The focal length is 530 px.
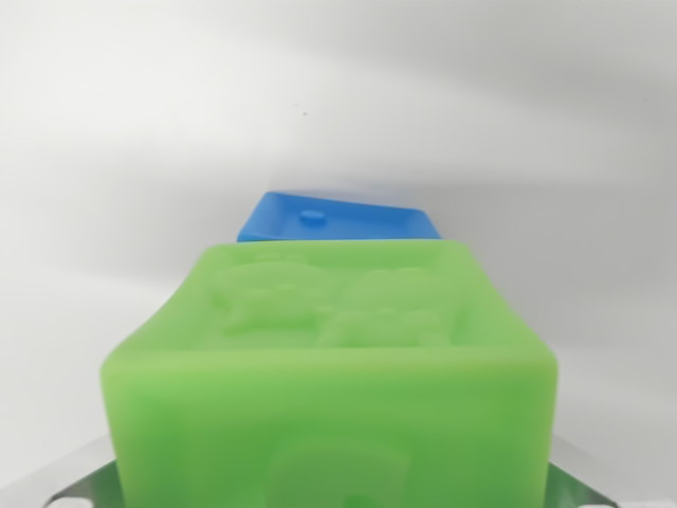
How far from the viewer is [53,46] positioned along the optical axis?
16.4 centimetres

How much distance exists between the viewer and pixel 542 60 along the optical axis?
0.163 metres

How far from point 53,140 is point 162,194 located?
0.037 meters

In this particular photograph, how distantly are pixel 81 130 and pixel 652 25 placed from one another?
17.7 centimetres

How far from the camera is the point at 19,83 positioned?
0.167 metres

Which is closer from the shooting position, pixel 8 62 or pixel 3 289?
pixel 8 62

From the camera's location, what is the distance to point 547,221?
177mm

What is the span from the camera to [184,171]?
0.571 ft

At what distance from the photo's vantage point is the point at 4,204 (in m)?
0.178

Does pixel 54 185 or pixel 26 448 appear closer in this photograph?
pixel 54 185

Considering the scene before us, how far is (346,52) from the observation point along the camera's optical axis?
0.163 meters

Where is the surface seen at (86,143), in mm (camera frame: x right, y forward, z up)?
(-83, 172, 36)

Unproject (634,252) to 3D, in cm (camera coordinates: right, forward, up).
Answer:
(9.5, 17.9, 0.1)

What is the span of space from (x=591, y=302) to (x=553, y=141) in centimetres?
5.7

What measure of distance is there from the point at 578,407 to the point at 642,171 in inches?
3.39

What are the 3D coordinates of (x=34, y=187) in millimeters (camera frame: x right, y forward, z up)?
(-102, 176, 22)

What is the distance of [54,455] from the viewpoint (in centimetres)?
20.5

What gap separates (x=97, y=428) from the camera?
0.202 meters

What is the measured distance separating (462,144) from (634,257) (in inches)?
2.74

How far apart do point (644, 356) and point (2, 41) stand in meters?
0.234

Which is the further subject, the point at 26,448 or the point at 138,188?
the point at 26,448
